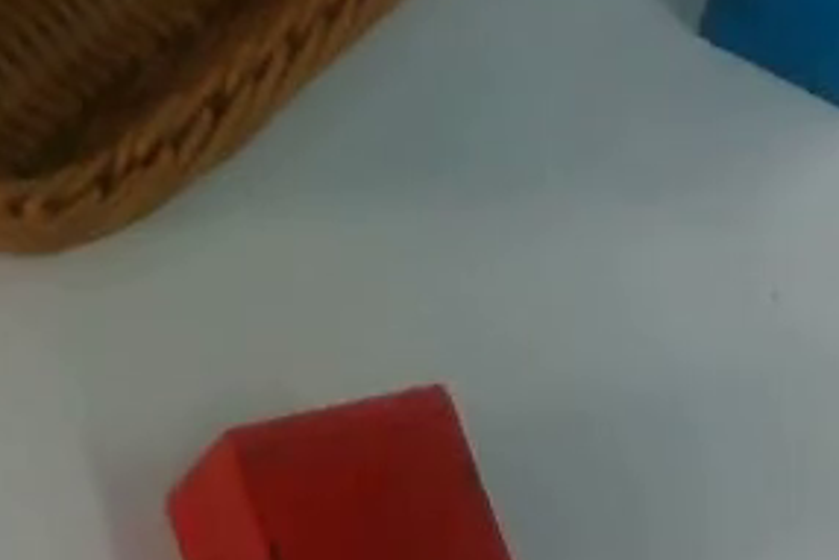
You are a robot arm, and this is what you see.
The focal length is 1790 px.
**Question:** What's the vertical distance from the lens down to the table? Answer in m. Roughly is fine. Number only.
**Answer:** 0.36

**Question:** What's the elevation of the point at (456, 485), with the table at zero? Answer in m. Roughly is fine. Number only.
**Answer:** 0.05

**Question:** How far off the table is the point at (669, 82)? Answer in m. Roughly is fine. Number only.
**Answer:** 0.00

